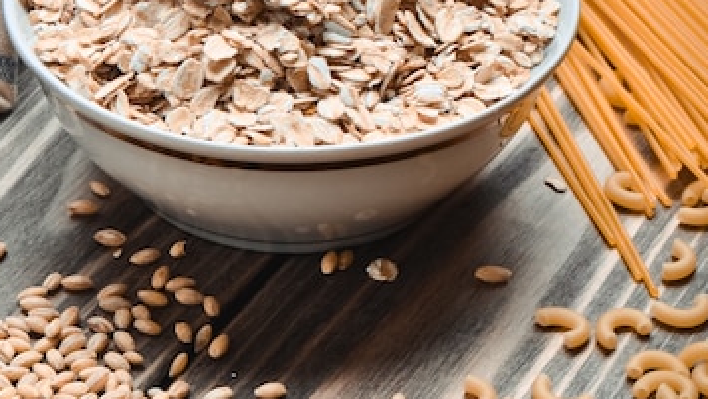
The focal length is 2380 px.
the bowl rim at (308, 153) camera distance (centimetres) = 53.3
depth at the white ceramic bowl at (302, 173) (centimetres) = 54.1
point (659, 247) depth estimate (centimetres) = 58.5
